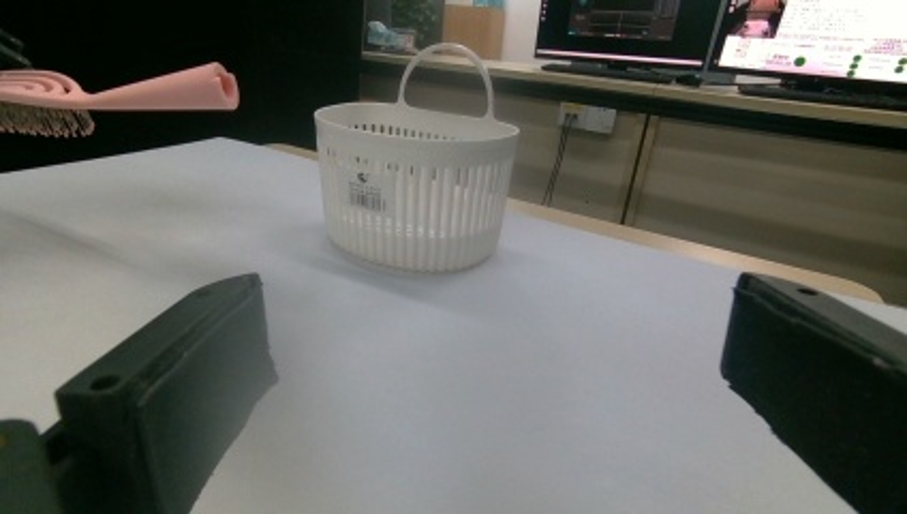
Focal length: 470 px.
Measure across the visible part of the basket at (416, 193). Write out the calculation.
Real size: about 14.4 cm
Edges: (319, 157), (514, 157)
Size in pixels = 514 - 319 = 195 px
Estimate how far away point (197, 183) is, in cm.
49.4
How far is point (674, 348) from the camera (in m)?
0.285
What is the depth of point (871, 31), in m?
1.296
